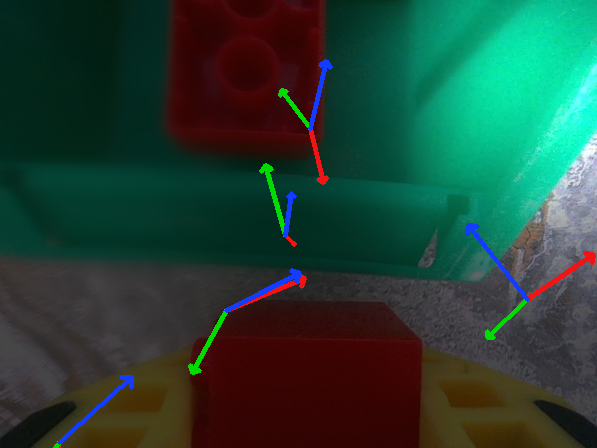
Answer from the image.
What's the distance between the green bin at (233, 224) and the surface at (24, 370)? 9.8 cm
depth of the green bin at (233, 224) 8.1 cm
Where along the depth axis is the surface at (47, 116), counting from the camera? 8.7 cm
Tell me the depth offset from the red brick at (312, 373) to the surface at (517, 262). 5.6 cm
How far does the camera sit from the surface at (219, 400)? 6.5 cm
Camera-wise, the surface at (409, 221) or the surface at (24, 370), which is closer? The surface at (409, 221)
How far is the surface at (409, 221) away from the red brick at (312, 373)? 3.8 cm
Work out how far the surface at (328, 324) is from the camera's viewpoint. 7.5 cm
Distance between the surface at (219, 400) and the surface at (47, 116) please 7.7 cm
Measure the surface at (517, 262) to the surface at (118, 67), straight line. 14.6 cm
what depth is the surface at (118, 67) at 11.8 cm
